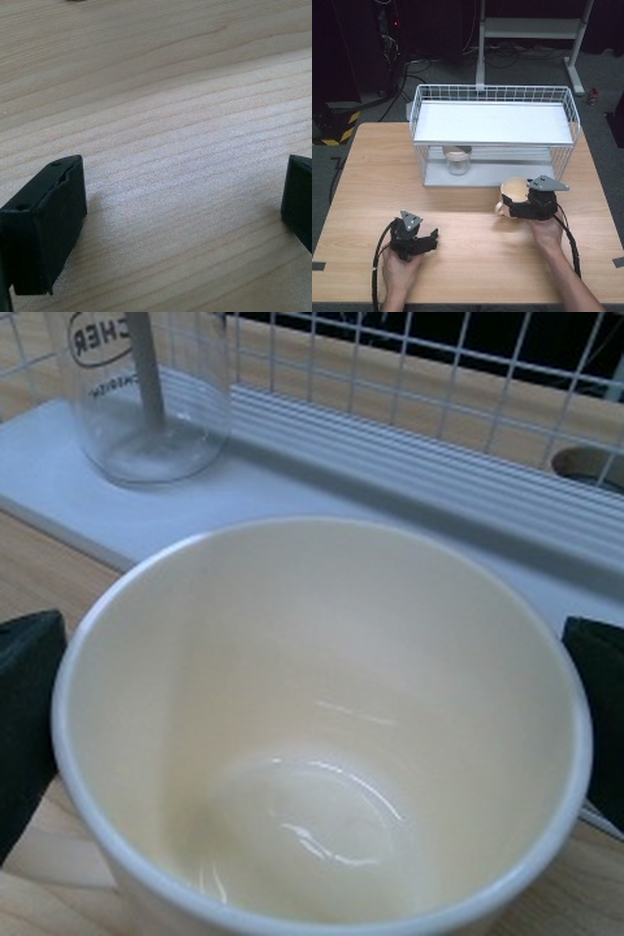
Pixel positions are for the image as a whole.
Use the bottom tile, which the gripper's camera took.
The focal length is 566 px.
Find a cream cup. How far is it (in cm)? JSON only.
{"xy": [321, 729], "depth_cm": 14.8}
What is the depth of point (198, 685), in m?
0.129
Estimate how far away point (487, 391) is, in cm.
34.7
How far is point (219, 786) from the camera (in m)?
0.144
